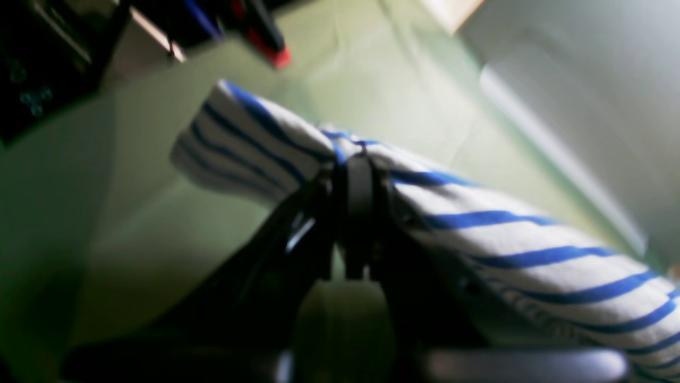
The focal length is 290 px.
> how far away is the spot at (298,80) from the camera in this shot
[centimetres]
Maybe 35 centimetres.
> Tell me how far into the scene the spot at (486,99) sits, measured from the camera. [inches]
The spot at (486,99) sits about 21 inches away.
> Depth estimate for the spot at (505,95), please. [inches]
Maybe 22 inches.
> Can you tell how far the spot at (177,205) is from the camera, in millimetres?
Approximately 243 millimetres.
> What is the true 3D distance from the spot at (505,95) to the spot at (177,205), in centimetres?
Somewhere around 59 centimetres.
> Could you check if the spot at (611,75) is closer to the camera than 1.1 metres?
Yes
